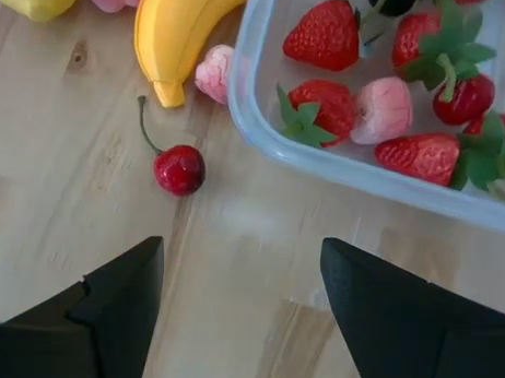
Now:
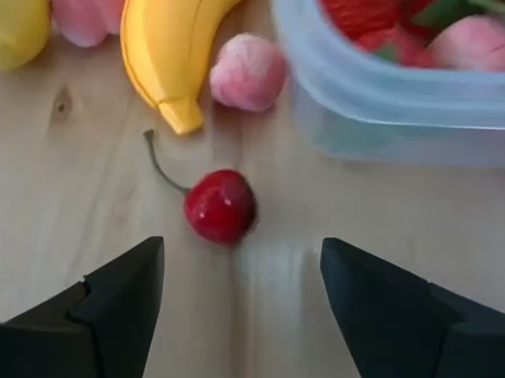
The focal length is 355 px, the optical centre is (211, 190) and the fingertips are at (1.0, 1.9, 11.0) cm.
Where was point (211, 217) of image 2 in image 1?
[170, 177]
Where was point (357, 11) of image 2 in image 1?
[312, 50]
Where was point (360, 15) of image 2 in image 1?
[313, 54]
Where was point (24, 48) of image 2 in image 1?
[57, 7]
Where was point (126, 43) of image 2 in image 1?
[138, 28]
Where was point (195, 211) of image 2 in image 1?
[160, 169]
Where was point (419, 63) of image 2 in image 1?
[331, 117]
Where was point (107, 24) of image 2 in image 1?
out of view
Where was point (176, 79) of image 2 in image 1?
[169, 68]
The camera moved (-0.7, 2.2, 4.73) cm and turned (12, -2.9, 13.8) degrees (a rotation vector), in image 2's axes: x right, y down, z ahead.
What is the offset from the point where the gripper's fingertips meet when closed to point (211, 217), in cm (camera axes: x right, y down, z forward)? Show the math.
In image 1: (170, 177)
Lens distortion: small
With the camera's turn undone = (170, 177) rotated by (-12, 2.9, -13.8) degrees = (195, 259)
Disparity in y = 259 − 217 = 42 px
Pixels from centre = 259 − 190 = 69 px
Depth = (focal length × move down − pixels from centre × move ahead) ÷ disparity = (355 × 2.2 − 69 × 4.73) ÷ 42 = (781 − 326.37) ÷ 42 = 454.63 ÷ 42 = 10.8 cm
Right of the camera = (x − centre x) × depth ÷ focal length = (211 − 211) × 10.8 ÷ 355 = 0.0 cm
Down from the camera = (y − centre y) × depth ÷ focal length = (217 − 190) × 10.8 ÷ 355 = 0.8 cm
Offset = (right, down, depth) − fingertips = (0.0, 0.8, 10.8) − (1.0, 1.9, 11.0) = (-1.0, -1.1, -0.2) cm
Between the fingers? maybe
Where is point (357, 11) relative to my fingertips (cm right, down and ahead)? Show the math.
In image 1: (312, 50)
Lens distortion: small
With the camera's turn undone = (312, 50) rotated by (-12, 2.9, -13.8) degrees = (298, 108)
Disparity in y = 108 − 11 = 97 px
Pixels from centre = 108 − 190 = -82 px
Depth = (focal length × move down − pixels from centre × move ahead) ÷ disparity = (355 × 2.2 − (-82) × 4.73) ÷ 97 = (781 − (-387.86)) ÷ 97 = 1168.86 ÷ 97 = 12.1 cm
Right of the camera = (x − centre x) × depth ÷ focal length = (357 − 211) × 12.1 ÷ 355 = 5.0 cm
Down from the camera = (y − centre y) × depth ÷ focal length = (11 − 190) × 12.1 ÷ 355 = -6.1 cm
Offset = (right, down, depth) − fingertips = (5.0, -6.1, 12.1) − (1.0, 1.9, 11.0) = (4.0, -8.0, 1.1) cm
Between the fingers? no
